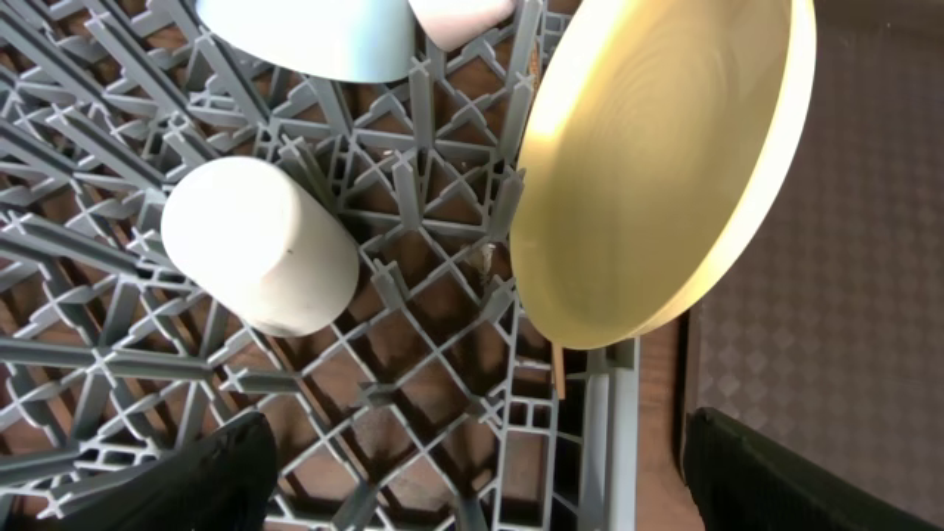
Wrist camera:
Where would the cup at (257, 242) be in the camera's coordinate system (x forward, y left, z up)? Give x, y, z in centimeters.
(19.3, 8.8, 1.0)
